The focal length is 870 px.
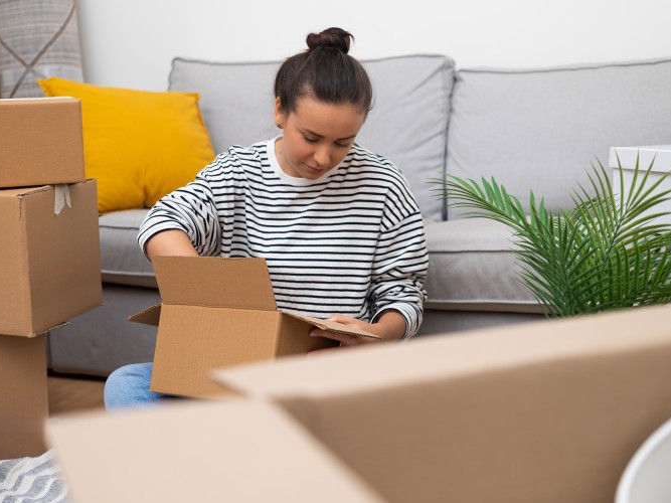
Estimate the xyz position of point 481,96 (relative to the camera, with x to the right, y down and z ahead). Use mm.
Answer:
(400, -426, 2385)

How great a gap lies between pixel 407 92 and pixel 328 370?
2.08 meters

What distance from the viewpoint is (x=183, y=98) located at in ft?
8.13

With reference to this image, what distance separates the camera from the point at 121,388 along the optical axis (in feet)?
4.42

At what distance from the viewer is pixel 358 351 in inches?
17.7

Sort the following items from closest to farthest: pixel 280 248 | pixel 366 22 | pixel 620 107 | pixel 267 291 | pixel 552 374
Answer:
pixel 552 374 → pixel 267 291 → pixel 280 248 → pixel 620 107 → pixel 366 22

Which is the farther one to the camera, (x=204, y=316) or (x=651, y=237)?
(x=651, y=237)

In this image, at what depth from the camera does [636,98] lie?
2215mm

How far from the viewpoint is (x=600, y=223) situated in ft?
4.32

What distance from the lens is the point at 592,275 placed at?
1.31 metres

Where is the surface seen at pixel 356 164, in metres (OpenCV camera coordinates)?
(0.04, -0.15, 1.53)

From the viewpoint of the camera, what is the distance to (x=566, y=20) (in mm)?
2574

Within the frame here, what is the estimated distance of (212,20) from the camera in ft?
9.58

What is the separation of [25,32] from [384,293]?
1.85 m

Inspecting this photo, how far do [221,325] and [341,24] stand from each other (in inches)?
72.1

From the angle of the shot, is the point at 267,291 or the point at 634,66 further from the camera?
the point at 634,66

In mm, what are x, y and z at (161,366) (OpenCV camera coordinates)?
(-242, 160, 1205)

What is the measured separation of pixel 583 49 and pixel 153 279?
1.43 meters

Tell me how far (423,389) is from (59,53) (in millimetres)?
2655

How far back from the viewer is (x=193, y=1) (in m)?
2.92

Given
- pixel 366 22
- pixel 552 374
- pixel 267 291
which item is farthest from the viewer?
pixel 366 22

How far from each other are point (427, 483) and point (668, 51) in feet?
7.73

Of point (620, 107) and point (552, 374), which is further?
point (620, 107)
